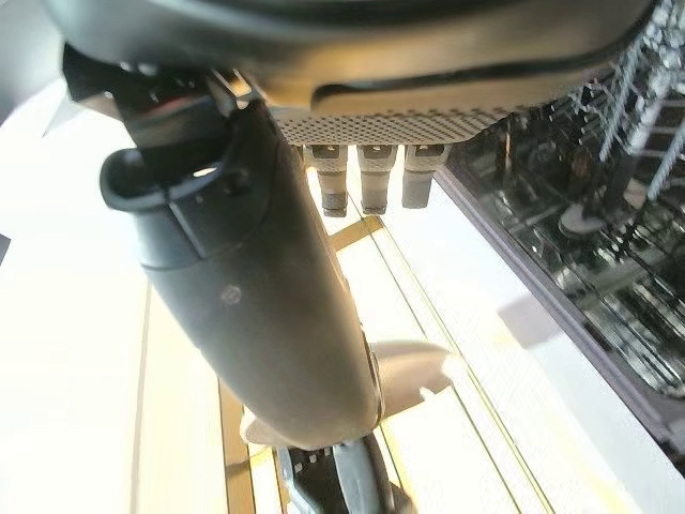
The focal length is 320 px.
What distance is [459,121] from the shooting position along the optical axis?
0.07 metres

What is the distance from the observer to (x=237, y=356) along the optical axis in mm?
66

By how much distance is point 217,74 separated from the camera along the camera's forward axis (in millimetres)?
49

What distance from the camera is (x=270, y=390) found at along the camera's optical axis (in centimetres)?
7.4

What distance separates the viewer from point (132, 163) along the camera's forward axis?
0.05 metres

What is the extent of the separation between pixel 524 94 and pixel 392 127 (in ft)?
0.12

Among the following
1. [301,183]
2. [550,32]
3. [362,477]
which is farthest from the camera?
[362,477]

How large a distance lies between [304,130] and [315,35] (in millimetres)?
49

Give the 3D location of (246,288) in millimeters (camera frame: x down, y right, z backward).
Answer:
(4, -17, -58)

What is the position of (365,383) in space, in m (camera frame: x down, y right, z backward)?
(0.033, 0.006, -0.090)

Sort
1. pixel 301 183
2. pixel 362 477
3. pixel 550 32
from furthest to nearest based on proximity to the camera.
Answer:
pixel 362 477 → pixel 301 183 → pixel 550 32

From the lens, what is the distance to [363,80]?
0.165 ft

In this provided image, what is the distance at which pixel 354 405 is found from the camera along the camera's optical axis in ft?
0.30

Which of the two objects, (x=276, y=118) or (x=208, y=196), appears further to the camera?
(x=276, y=118)

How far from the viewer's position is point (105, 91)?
4.7cm

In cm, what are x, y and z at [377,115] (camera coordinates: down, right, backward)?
(-3.6, 0.8, -7.7)

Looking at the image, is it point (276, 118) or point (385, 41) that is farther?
point (276, 118)

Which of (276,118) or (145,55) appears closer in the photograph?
(145,55)

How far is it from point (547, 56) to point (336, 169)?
119mm

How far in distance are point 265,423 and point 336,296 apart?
42 mm

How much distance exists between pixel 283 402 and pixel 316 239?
0.04 meters

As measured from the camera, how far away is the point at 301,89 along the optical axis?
54 millimetres

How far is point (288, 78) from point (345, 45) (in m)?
0.01
